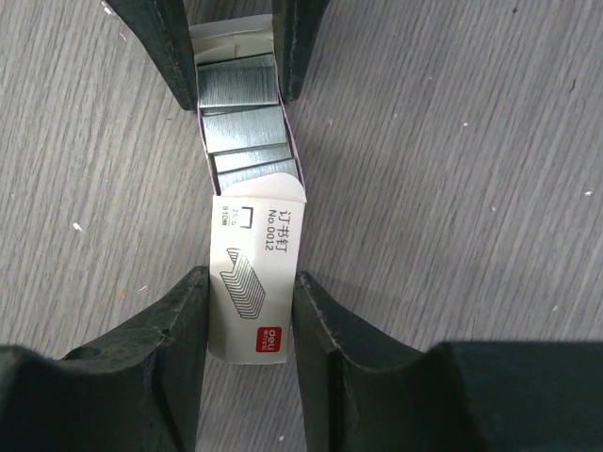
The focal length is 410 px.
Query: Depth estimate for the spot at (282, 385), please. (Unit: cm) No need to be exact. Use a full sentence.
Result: From the lens, the spot at (282, 385) is about 16 cm away.
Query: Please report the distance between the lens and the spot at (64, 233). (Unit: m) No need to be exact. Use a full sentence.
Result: The spot at (64, 233) has a depth from the camera of 0.14 m.
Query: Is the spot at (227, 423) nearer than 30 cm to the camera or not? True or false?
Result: True.
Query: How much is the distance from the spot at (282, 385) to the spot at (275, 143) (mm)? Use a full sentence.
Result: In the real scene, the spot at (282, 385) and the spot at (275, 143) are separated by 91 mm, point to point.
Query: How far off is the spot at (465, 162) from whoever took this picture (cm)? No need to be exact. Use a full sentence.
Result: The estimated depth of the spot at (465, 162) from the camera is 16 cm.
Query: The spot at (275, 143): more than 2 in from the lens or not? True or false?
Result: True.
